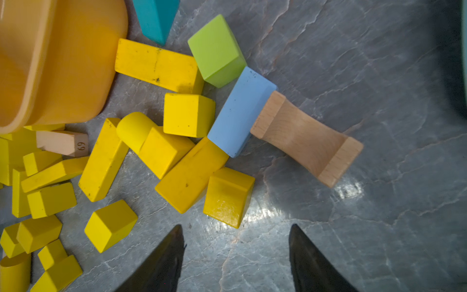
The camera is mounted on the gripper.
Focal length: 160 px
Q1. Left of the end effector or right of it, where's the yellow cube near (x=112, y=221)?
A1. Left.

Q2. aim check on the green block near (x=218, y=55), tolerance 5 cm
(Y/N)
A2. N.

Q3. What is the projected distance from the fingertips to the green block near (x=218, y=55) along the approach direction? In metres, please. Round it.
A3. 0.06 m.

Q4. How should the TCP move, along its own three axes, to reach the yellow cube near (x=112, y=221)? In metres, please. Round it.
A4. Left by 0.12 m, down by 0.05 m and forward by 0.05 m.

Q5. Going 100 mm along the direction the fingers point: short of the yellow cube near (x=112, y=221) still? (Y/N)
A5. N.

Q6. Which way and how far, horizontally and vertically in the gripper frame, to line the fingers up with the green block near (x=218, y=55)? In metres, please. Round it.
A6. Left by 0.01 m and up by 0.09 m.

